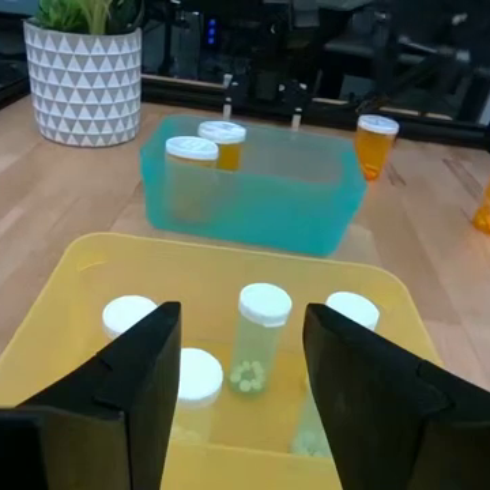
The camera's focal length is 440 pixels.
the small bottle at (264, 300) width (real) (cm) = 2.1
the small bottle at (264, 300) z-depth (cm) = 22.7
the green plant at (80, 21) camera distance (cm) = 46.7
